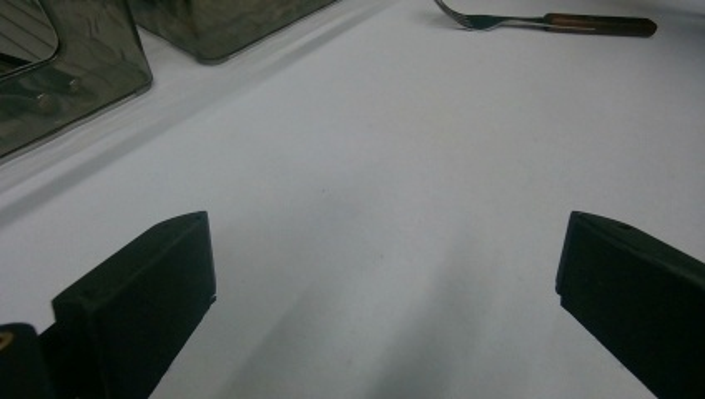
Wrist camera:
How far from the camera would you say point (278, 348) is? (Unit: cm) Point (278, 348) appears at a camera distance of 12.1cm.
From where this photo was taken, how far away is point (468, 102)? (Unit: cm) The camera sees point (468, 102) at a depth of 22.0cm.
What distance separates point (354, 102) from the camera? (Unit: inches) Point (354, 102) sits 8.1in from the camera.
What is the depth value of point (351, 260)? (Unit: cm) The range from the camera to point (351, 260) is 14.5cm.
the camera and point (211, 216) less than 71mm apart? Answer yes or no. No
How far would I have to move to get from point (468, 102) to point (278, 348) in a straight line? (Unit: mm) The segment joining point (468, 102) and point (278, 348) has a length of 175mm.
